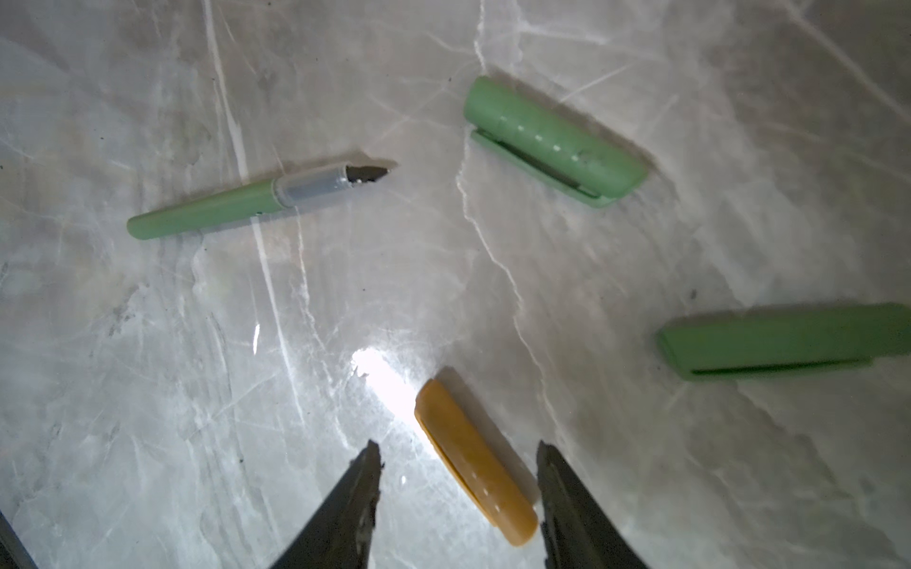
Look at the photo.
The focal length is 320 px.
| the green pen at pixel <247, 202> gripper-relative location | 7.9 centimetres left, 5.8 centimetres up, 6.3 centimetres forward |
| the matching cap at pixel <476, 460> approach depth from the gripper tips | 1.1 centimetres |
| TCP lateral offset to the matching cap at pixel <476, 460> | 0.8 centimetres right |
